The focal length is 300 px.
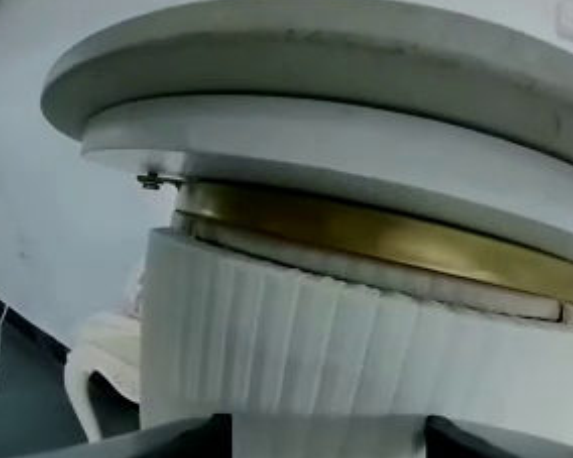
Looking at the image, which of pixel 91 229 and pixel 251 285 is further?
pixel 91 229

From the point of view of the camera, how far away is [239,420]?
9.0cm

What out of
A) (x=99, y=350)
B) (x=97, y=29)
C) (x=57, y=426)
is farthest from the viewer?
(x=97, y=29)

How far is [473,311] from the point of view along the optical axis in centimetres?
7.7

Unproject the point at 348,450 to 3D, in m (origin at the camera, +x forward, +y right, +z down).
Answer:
(0.081, 0.019, 0.071)

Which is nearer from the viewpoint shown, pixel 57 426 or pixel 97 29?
pixel 57 426

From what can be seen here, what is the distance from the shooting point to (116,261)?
0.866m

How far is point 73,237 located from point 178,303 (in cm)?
108.6

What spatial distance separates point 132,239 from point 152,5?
0.762 m

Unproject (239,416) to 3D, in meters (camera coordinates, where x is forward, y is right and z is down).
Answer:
(0.090, -0.017, 0.062)

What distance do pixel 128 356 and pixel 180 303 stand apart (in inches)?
22.35

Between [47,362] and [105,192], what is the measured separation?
77.3 cm

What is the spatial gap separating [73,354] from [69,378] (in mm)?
65

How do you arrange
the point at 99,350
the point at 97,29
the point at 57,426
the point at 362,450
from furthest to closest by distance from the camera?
the point at 97,29 → the point at 57,426 → the point at 99,350 → the point at 362,450

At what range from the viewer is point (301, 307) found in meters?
0.083

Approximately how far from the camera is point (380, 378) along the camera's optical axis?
0.258 feet

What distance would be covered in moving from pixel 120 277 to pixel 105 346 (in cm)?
34.3

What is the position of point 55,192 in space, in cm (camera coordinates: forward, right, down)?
(97.9, -83.2, -14.7)

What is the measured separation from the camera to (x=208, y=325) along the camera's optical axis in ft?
0.310

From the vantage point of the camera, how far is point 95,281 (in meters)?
0.903

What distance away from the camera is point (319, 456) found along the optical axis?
0.272ft

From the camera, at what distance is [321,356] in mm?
82
